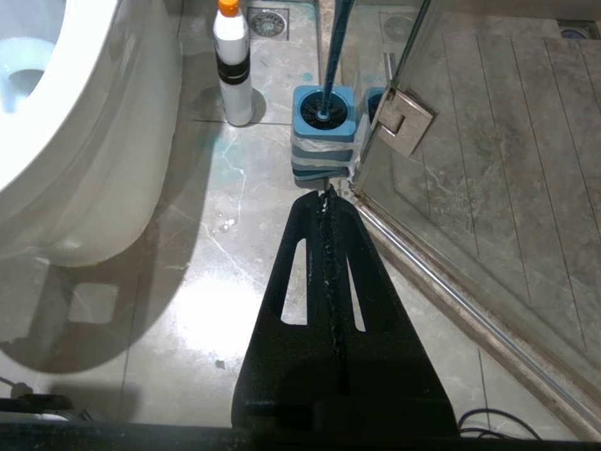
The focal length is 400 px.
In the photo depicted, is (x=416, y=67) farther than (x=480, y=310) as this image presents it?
No

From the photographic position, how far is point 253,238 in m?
0.700

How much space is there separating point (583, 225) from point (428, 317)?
0.913 ft

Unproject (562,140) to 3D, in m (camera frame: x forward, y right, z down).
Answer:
(0.401, 0.252, -0.082)

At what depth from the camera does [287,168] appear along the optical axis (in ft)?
2.482

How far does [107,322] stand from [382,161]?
504 mm

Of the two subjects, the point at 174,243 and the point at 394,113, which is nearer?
the point at 394,113

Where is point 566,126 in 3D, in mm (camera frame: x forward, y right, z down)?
(390, 249, -94)

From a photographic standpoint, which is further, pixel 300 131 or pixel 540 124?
pixel 300 131

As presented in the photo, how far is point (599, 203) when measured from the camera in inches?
16.31

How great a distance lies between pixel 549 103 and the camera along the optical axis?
38.9 cm

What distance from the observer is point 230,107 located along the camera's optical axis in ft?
2.431

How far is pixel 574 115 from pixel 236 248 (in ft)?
1.640

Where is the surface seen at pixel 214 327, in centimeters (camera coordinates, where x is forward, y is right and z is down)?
(64.0, -14.2, 16.4)

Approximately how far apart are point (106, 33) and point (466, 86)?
13.93 inches

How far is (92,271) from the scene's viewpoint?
66.9 cm

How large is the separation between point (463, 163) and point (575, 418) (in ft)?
1.295

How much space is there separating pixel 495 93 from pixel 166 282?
1.783 ft

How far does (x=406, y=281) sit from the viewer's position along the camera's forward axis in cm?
67.8

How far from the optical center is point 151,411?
1.935ft

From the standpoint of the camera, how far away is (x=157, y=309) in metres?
0.648
